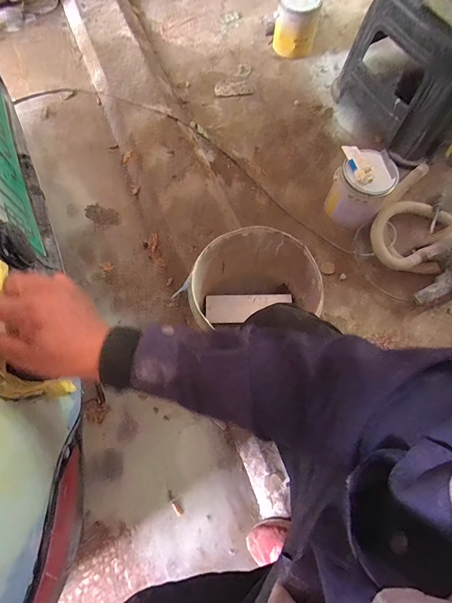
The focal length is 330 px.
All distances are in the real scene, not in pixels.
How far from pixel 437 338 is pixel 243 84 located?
1155 mm

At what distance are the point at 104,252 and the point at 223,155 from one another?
0.529m

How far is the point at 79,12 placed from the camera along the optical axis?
4.517 feet

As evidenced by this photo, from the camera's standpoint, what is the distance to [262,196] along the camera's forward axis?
1056 mm

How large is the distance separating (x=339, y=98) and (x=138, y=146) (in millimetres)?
763

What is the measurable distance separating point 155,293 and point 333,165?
0.750 meters

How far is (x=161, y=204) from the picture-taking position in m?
1.022

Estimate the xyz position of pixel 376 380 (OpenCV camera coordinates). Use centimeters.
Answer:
(13.3, 7.0, 29.2)

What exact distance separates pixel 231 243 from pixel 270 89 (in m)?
0.939

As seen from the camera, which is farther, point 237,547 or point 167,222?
point 167,222

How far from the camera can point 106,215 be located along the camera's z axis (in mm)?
1045

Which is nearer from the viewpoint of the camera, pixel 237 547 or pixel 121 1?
pixel 237 547

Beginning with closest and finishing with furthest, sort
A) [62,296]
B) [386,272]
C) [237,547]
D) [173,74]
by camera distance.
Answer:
[62,296] < [237,547] < [386,272] < [173,74]

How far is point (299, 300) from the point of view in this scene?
0.779 metres

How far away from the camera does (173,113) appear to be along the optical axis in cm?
115.0

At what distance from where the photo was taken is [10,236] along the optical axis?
1.377 feet

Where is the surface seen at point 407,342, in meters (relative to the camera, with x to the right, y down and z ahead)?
(0.476, 0.106, 0.863)

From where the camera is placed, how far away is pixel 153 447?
818 mm

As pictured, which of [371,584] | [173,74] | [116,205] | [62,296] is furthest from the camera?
[173,74]

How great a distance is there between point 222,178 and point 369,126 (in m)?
0.541

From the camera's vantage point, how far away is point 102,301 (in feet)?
3.087

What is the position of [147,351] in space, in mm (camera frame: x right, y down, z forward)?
(-84, 53, 351)

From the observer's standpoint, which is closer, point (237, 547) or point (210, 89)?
point (237, 547)
